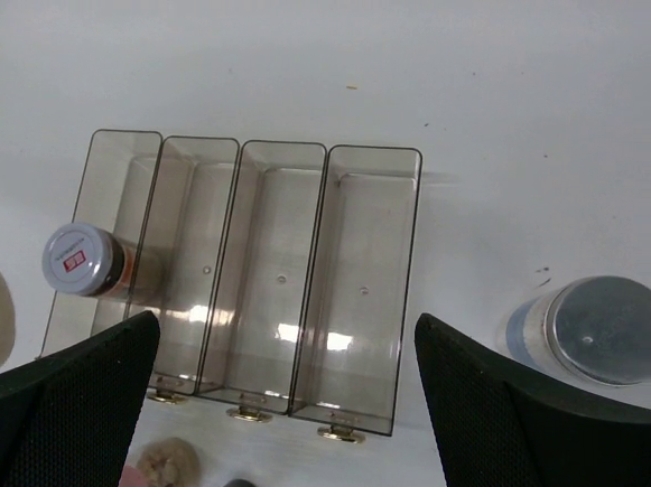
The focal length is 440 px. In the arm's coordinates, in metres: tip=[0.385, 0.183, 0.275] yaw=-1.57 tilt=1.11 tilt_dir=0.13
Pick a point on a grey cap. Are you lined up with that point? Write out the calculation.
Grey cap: at (600, 316)
Spot straight below the gripper: (366, 348)
Offset right in the image ~ 0.136 m
Offset up in the image ~ 0.011 m
Image right, in the arm's axes = (cos(yaw), sin(yaw)) = (cos(-1.57), sin(-1.57)) = (0.001, -1.000)
Image up, in the arm's axes = (-sin(yaw), cos(yaw)) = (1.000, 0.001)
Move = offset right * image right + offset up * image up = 0.136 * (0.001, -1.000) + 0.011 * (1.000, 0.001) = (0.011, -0.136) m
Target = tip + move = (0.385, 0.183) + (0.011, -0.136) = (0.396, 0.047) m
Distance to move = sqrt(0.011**2 + (-0.136)**2) = 0.136 m
Lined up (within 0.02 m)? 0.136 >= 0.02, so no
